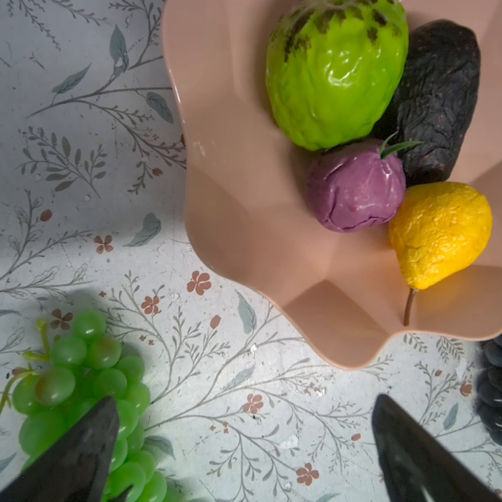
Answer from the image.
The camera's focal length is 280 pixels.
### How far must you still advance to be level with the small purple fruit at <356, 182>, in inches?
3.7 inches

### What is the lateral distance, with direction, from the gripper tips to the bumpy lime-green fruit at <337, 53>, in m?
0.043 meters right

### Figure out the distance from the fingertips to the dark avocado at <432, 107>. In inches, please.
7.0 inches

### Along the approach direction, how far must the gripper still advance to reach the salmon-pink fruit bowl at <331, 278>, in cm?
9.9 centimeters

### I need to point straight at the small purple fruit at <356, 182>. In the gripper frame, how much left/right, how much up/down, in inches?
2.5 inches right; 1.9 inches up

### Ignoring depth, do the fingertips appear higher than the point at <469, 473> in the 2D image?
yes

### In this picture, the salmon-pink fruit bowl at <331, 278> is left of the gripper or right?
right

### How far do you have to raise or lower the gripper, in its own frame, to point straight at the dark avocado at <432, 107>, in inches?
3.3 inches up

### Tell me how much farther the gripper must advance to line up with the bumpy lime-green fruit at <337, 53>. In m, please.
0.090 meters

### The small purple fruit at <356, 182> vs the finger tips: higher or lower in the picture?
higher

